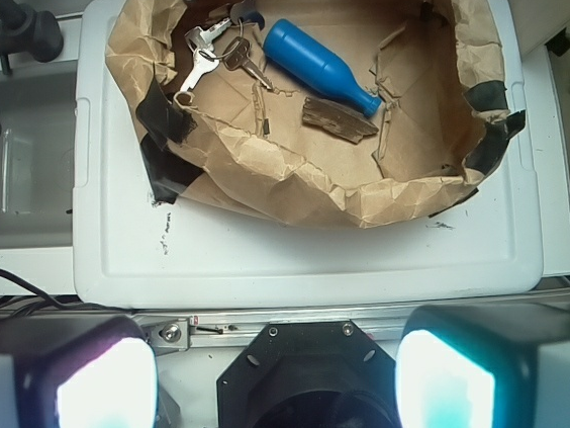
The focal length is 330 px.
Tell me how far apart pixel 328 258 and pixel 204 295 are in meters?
0.111

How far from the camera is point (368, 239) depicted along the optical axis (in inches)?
11.50

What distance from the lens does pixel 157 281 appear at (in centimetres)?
27.8

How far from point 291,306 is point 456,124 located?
8.07 inches

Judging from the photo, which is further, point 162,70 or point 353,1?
point 353,1

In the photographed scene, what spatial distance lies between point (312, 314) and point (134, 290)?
0.154 m

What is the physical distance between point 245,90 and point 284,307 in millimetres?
195

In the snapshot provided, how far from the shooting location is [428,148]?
0.973ft

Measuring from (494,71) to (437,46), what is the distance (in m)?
0.112

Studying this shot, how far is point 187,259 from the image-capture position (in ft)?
0.925

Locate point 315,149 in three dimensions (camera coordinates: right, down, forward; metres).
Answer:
(0.027, -0.057, 0.297)

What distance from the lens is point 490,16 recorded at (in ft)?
0.657

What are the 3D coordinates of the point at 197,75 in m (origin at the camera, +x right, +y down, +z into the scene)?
(-0.079, -0.126, 0.298)

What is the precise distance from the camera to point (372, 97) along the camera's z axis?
0.937 ft

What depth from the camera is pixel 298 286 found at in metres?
0.284

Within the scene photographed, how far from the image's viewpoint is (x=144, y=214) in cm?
28.4

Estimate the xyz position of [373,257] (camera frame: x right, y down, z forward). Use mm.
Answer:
(76, 37, 291)

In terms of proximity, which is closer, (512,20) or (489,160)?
(489,160)

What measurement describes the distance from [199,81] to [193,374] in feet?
0.852

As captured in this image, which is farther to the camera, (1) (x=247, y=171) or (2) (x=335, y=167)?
(2) (x=335, y=167)

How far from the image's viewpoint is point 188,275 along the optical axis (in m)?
0.280
